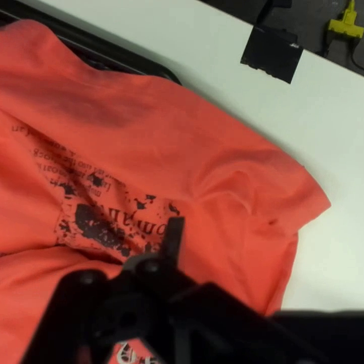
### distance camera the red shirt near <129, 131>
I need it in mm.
296

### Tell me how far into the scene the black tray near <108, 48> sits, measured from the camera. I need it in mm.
304

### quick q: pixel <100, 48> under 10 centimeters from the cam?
no

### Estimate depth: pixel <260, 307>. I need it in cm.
32.8

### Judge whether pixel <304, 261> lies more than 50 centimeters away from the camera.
no

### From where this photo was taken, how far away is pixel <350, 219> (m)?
0.337

